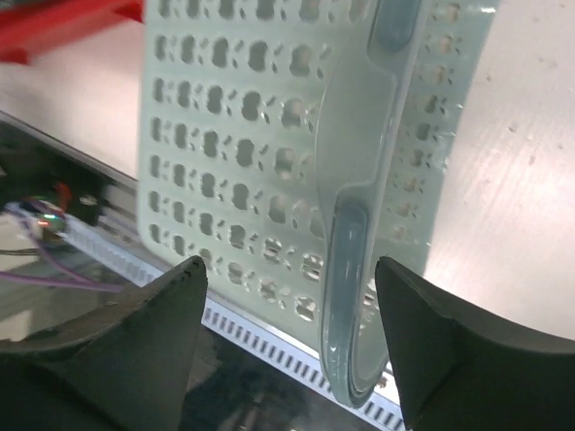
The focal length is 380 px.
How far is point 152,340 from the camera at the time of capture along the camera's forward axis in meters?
0.10

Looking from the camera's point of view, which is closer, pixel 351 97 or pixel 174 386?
pixel 174 386

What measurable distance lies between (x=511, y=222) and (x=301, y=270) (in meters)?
0.21

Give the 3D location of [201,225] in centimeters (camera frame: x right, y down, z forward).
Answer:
(-4.8, 0.6, 21.5)

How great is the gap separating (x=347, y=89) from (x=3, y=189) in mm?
427

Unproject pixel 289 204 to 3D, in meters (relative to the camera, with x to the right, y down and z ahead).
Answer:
(0.001, -0.005, 0.183)

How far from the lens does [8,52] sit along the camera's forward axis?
0.41 m

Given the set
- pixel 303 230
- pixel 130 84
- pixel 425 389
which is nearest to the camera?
pixel 425 389

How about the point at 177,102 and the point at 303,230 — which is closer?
the point at 303,230

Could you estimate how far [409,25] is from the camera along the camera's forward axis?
0.13m

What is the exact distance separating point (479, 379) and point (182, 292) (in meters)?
0.09

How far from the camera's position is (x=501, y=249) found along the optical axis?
30.8cm

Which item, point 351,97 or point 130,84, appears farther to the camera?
point 130,84

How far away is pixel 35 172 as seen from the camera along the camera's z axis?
45.2 centimetres

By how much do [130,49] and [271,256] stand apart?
330mm

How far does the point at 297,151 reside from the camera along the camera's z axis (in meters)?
0.18

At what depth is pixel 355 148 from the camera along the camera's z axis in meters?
0.15

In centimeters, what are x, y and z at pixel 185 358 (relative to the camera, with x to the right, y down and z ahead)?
(-3.3, 4.6, 12.2)

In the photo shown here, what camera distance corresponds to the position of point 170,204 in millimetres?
226

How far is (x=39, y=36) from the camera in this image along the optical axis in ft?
1.17

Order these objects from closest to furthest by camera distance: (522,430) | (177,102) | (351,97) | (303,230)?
1. (522,430)
2. (351,97)
3. (303,230)
4. (177,102)

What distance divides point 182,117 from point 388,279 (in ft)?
0.46

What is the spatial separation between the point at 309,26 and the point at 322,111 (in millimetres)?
39
